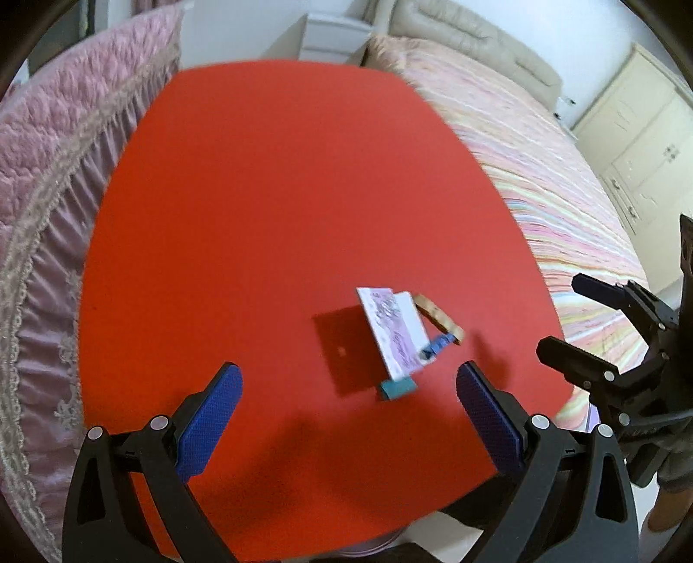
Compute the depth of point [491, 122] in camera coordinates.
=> 67.7 centimeters
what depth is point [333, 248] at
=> 22.7 centimeters
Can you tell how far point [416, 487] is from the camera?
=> 16.3 centimeters
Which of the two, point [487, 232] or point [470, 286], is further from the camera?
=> Point [487, 232]
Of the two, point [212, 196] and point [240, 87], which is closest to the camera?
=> Point [212, 196]
